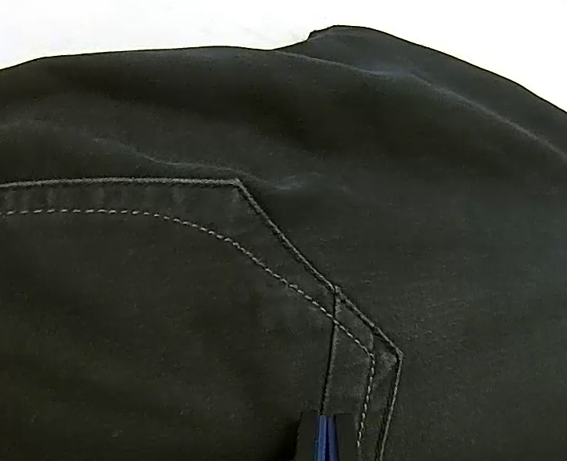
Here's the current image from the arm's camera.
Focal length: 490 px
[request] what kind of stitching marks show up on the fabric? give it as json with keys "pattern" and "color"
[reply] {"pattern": "dashed line of stitches", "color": "light grey"}
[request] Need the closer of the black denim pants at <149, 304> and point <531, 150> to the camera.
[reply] The black denim pants at <149, 304>
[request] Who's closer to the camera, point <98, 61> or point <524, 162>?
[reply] Point <98, 61>
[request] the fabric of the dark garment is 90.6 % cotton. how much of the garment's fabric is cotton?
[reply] 90.6 %
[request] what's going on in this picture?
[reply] a close-up of a dark garment with visible seams and stitching lies on a white surface, with the tip of a black and blue gripper at the bottom edge.
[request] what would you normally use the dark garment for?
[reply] it's normally worn as clothing.
